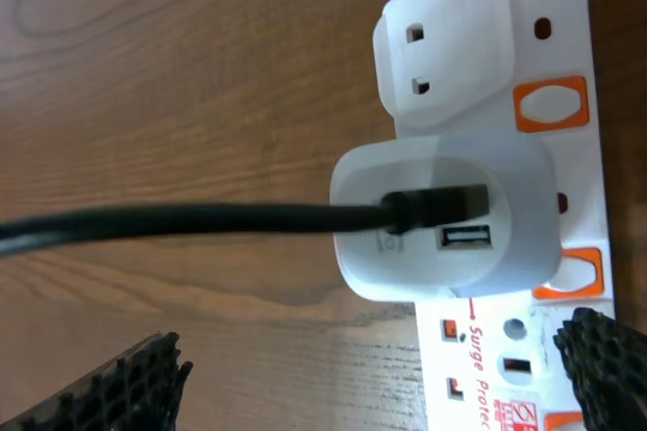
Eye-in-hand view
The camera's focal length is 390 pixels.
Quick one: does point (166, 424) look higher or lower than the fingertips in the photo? lower
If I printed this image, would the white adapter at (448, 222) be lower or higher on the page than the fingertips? higher
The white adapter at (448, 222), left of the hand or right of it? right
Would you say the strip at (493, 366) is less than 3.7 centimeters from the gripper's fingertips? no
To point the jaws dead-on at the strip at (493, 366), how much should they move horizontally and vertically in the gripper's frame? 4.8 centimeters right and 3.5 centimeters down
